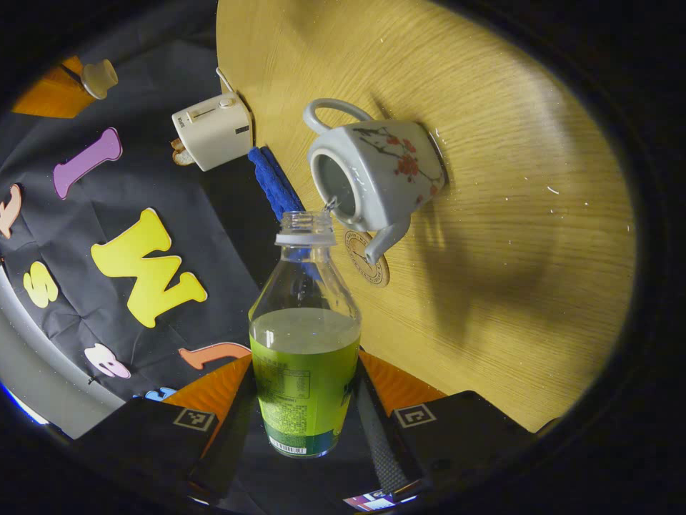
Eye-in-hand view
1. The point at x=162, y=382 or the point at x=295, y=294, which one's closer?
The point at x=295, y=294.
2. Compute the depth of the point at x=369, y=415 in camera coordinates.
Approximately 7.8 centimeters.
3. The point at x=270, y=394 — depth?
Approximately 9.2 centimeters.
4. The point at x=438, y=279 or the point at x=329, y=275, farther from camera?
The point at x=438, y=279.
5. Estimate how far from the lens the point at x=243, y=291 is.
Approximately 56.4 centimeters.
